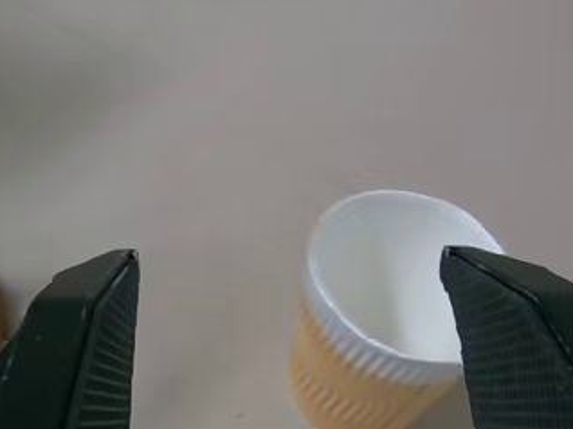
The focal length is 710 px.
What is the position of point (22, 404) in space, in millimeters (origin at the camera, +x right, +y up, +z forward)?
(-24, -18, 64)

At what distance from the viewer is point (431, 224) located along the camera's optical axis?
0.26 meters

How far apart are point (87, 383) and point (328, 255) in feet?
0.60

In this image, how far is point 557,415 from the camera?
0.07m

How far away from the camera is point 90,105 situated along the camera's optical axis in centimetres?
38.2

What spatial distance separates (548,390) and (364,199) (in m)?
0.18

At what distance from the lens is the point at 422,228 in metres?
0.26

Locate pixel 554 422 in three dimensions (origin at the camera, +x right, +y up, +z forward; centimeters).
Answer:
(2.7, -2.1, 7.4)

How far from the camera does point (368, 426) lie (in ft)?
0.87

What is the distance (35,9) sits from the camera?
428mm

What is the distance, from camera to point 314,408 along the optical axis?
0.907ft

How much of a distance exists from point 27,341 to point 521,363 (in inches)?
2.10

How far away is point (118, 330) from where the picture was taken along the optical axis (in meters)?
0.08

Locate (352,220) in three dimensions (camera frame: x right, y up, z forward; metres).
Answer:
(0.022, -0.002, 0.253)

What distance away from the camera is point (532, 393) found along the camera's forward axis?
0.260 feet
